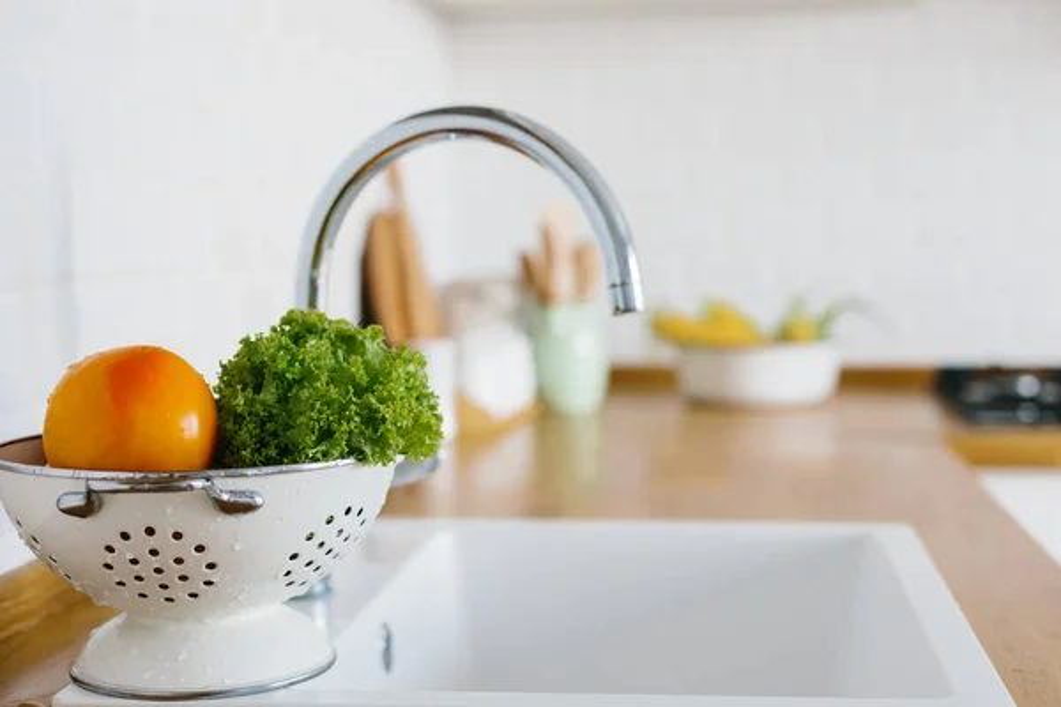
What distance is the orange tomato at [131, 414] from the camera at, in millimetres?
1242
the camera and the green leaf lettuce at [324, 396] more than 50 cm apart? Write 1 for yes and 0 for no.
1
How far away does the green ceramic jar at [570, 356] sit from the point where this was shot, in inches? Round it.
112
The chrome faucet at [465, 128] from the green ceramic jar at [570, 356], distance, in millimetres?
1372
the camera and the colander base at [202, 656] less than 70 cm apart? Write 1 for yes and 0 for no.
0
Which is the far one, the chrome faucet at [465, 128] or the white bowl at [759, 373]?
white bowl
